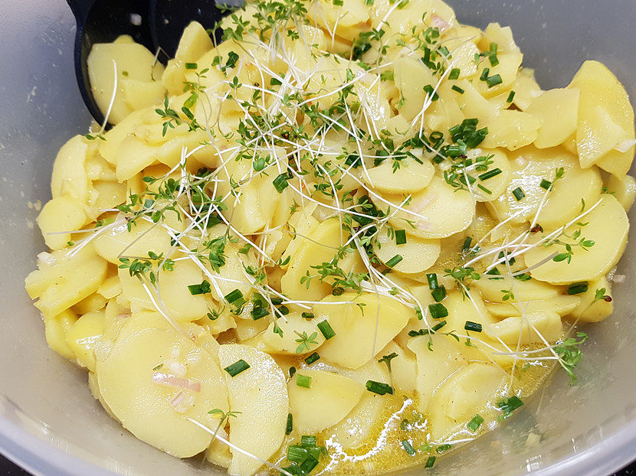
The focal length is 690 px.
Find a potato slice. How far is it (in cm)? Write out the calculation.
Pixel: (159, 384)
Opposite edges: (112, 329), (208, 442)
Span in pixels = sqrt((208 - 112)^2 + (442 - 329)^2) = 148 px
True span ≈ 5.2 cm
Depth = focal length * true span / span in pixels = 690 * 5.2 / 148 = 24.2 cm
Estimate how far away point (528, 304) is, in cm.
26.2
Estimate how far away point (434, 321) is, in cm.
26.0
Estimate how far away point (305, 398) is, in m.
0.250
